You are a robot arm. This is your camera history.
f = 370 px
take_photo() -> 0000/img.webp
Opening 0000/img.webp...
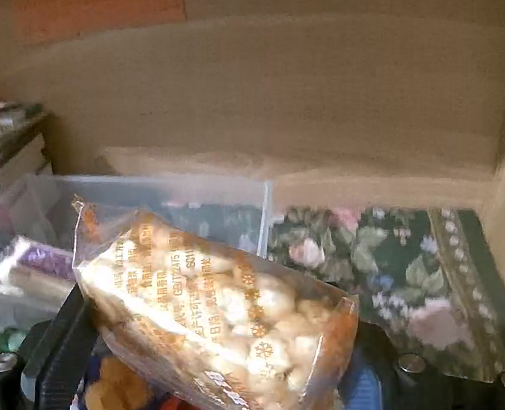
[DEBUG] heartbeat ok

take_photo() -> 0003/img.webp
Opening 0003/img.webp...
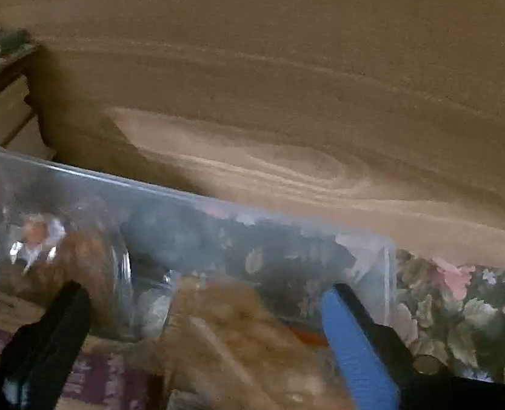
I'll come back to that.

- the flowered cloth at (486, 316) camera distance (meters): 0.224
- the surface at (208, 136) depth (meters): 0.256
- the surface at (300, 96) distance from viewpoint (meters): 0.217
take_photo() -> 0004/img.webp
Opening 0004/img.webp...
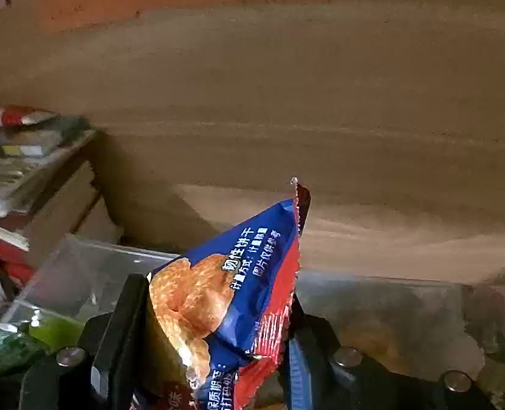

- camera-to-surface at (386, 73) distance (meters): 0.191
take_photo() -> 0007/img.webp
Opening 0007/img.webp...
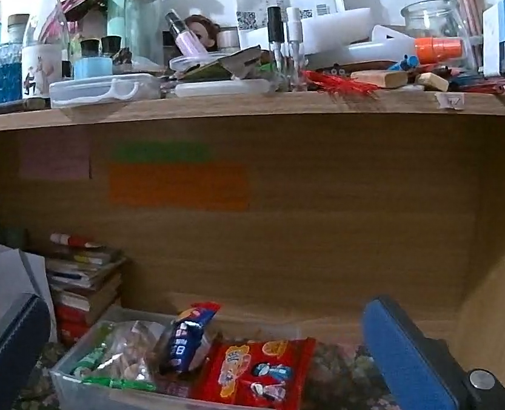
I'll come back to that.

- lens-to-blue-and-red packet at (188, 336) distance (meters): 0.380
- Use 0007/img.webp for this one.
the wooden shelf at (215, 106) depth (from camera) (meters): 0.254
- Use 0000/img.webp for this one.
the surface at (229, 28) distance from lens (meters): 0.308
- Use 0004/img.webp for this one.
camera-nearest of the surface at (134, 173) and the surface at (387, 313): surface at (387, 313)
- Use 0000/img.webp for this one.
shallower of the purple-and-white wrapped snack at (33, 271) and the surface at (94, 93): purple-and-white wrapped snack at (33, 271)
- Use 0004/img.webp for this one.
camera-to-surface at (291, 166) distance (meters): 0.251
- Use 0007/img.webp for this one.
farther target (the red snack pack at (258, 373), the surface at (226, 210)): surface at (226, 210)
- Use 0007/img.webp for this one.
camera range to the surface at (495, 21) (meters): 0.264
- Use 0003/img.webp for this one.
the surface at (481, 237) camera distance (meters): 0.245
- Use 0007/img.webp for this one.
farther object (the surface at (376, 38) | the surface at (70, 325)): surface at (70, 325)
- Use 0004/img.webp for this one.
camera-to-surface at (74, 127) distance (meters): 0.267
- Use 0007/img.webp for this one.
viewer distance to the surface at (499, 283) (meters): 0.355
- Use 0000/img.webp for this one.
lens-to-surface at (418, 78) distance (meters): 0.305
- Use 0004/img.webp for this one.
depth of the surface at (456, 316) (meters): 0.235
